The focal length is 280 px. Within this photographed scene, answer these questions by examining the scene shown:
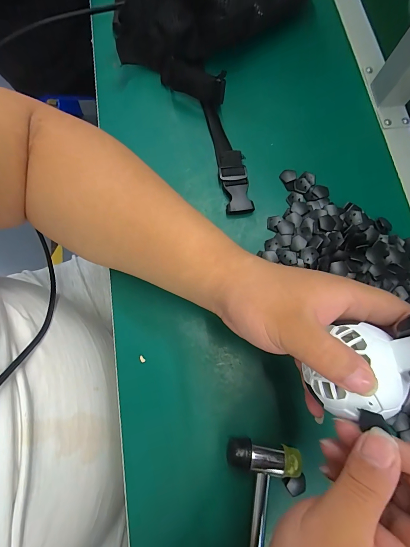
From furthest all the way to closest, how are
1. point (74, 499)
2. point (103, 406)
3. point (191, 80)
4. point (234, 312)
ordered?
point (191, 80), point (103, 406), point (74, 499), point (234, 312)

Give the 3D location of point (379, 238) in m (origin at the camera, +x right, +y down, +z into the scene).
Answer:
(0.191, -0.038, 0.312)

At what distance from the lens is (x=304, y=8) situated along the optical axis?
0.363 meters

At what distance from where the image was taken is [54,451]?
24.5cm

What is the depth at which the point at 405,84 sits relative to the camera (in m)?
0.337

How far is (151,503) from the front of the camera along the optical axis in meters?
0.260

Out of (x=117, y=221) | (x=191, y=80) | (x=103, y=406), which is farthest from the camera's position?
(x=191, y=80)

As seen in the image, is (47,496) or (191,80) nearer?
(47,496)

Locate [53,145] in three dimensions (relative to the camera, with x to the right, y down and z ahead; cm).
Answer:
(-12.7, -10.8, 24.0)

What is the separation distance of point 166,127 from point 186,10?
12.1cm

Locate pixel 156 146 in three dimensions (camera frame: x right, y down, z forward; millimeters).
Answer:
(-59, -153, 341)

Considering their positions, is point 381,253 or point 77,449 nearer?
point 77,449

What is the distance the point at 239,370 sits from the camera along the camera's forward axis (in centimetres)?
28.1

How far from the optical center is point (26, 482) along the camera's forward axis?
0.221 metres

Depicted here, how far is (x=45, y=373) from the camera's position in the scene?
0.861 feet

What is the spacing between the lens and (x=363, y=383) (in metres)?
0.158

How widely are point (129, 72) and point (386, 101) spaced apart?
0.323 meters

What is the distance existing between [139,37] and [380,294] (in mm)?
384

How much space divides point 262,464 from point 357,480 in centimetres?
11.4

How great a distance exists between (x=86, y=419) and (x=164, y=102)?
1.218 feet

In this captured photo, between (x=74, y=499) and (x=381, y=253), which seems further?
(x=381, y=253)

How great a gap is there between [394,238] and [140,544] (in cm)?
39.2

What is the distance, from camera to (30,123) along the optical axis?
237 millimetres
